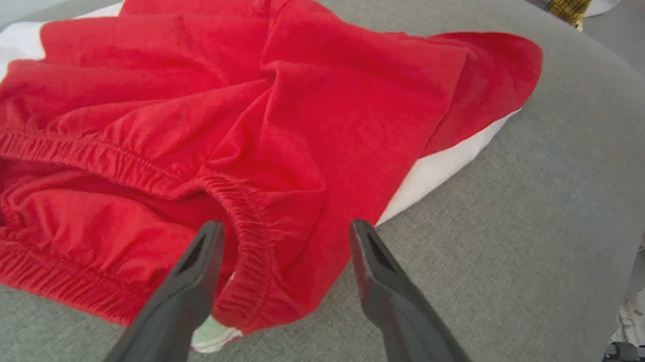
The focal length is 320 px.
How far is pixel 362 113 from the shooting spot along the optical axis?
189 mm

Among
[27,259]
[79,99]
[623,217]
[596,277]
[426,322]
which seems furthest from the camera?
[623,217]

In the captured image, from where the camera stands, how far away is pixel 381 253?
8.3cm

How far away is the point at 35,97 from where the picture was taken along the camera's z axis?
5.80 inches

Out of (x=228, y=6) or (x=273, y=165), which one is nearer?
(x=273, y=165)

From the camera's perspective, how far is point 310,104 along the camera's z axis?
0.178m

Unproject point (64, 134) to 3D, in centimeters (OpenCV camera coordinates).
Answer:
(-11.9, -2.1, 13.7)

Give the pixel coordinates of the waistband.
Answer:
[249,216]

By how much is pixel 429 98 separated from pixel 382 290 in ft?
0.530

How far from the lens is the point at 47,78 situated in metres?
0.150

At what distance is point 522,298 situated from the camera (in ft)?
0.553

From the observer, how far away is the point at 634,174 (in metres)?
0.232

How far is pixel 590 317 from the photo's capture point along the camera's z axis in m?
0.172

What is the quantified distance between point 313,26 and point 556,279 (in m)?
0.195

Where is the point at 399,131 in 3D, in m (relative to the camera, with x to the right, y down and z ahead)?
(0.044, -0.029, 0.190)

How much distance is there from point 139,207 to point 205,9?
139mm

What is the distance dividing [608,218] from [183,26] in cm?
28.7

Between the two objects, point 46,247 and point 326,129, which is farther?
point 326,129
